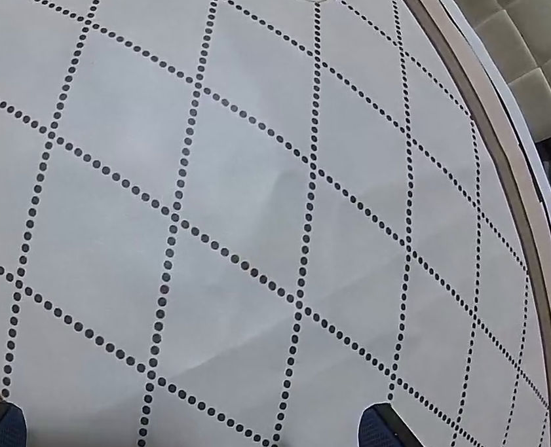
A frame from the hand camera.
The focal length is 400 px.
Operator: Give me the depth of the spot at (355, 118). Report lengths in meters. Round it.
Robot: 0.21 meters.
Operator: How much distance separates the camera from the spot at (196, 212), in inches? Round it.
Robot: 6 inches.
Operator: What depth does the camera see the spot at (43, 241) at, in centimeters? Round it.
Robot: 14 centimeters.
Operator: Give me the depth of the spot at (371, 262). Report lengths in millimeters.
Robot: 191 millimeters.
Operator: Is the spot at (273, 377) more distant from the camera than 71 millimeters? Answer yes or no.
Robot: Yes.
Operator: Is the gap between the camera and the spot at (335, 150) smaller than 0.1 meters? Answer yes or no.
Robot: No.
